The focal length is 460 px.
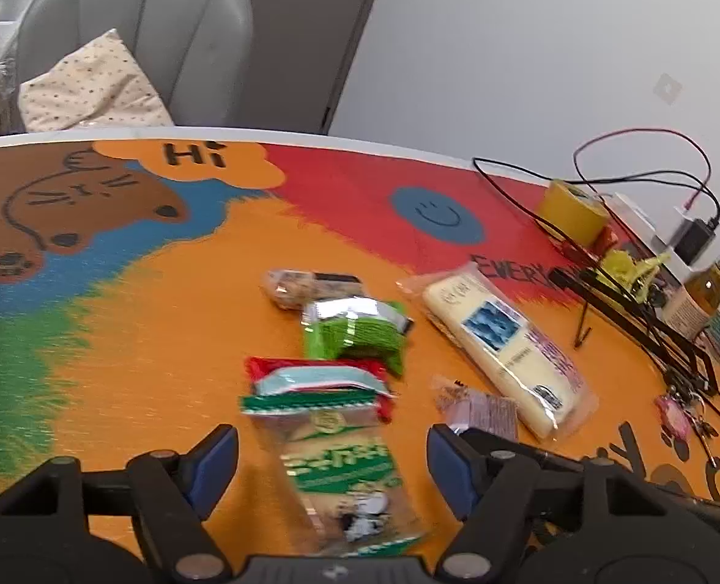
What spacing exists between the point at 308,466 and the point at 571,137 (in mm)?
990

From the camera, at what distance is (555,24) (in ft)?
2.965

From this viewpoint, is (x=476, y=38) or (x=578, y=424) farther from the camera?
(x=476, y=38)

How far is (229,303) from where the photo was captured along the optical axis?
0.247 meters

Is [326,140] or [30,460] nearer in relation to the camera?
[30,460]

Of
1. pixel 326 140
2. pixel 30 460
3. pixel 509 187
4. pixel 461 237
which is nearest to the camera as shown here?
pixel 30 460

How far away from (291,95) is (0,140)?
1.708 m

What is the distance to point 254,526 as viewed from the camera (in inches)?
6.31

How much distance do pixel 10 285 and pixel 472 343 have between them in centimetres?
27.2

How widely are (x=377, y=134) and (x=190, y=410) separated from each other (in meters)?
1.610

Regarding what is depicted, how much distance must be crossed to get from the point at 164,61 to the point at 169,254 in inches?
29.26

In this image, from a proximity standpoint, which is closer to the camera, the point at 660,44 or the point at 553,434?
the point at 553,434

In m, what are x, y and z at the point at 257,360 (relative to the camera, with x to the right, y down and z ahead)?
(-0.049, 0.033, 0.212)

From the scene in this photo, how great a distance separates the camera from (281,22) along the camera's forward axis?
1593mm

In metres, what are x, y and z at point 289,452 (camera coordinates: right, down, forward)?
(-0.027, 0.063, 0.169)

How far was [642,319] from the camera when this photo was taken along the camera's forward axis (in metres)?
0.414

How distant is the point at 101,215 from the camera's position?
0.873 ft

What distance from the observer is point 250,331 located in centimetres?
23.7

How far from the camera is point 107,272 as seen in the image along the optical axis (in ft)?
0.765

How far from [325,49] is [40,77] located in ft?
4.452

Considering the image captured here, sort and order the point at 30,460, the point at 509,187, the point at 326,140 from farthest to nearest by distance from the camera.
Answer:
1. the point at 509,187
2. the point at 326,140
3. the point at 30,460

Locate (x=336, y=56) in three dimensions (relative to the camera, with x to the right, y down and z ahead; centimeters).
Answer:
(-9.0, -102.1, 178.4)

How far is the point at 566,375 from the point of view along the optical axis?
0.819 ft
